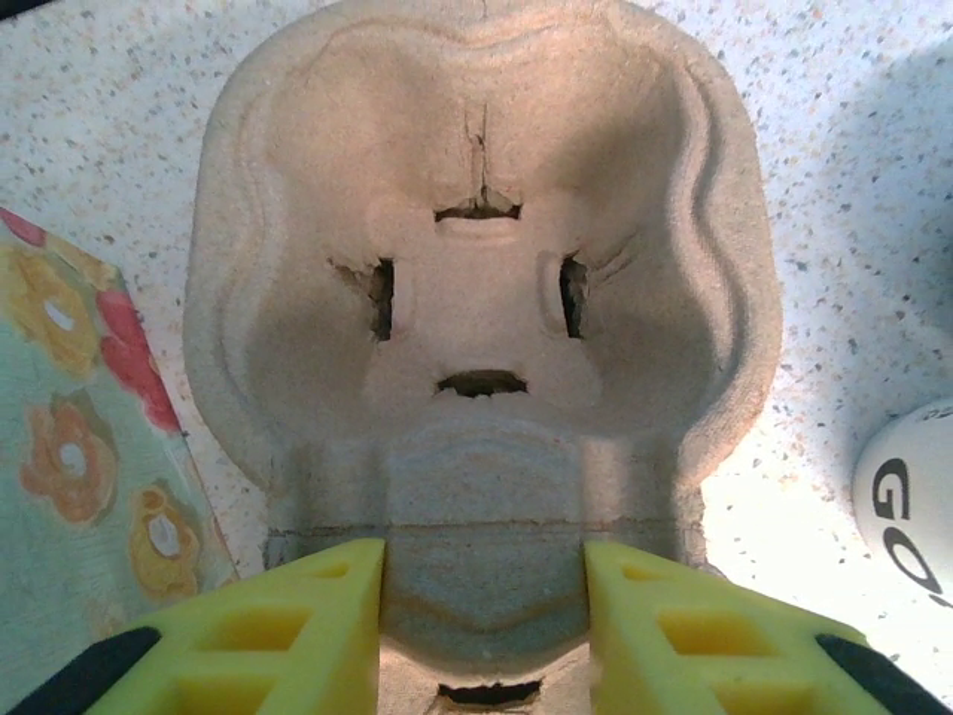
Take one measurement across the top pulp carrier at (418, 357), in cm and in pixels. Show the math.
True size ≈ 9.9 cm
Edges: (185, 357), (776, 357)
Size in the image = 776 - 185 = 591 px
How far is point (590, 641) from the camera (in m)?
0.090
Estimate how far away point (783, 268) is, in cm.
20.3
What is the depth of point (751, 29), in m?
0.218
